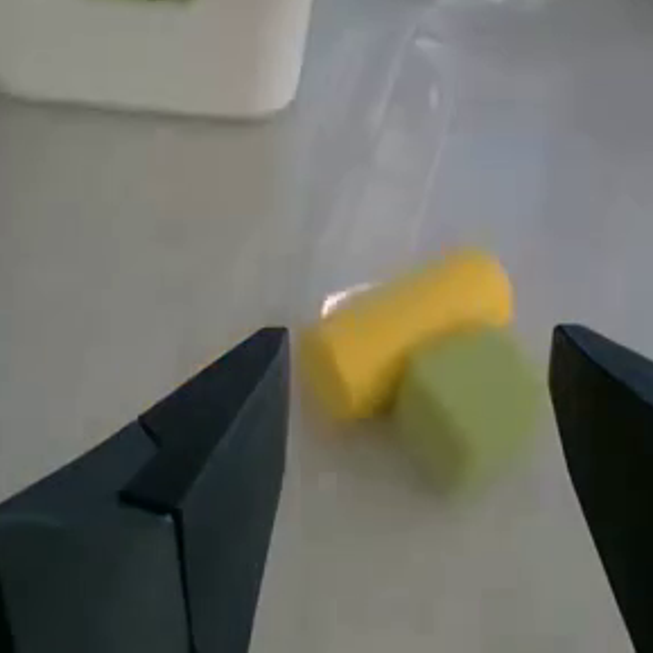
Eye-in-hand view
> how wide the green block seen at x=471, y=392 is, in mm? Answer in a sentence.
The width across the green block seen at x=471, y=392 works out to 41 mm.
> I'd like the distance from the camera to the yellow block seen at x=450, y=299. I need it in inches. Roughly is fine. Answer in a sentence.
The yellow block seen at x=450, y=299 appears at a camera distance of 8 in.
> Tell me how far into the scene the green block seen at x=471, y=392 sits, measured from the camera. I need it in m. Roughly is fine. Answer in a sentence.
In this image, the depth of the green block seen at x=471, y=392 is roughly 0.19 m.
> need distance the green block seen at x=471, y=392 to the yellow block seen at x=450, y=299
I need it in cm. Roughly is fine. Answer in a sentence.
The green block seen at x=471, y=392 and the yellow block seen at x=450, y=299 are 3 cm apart.
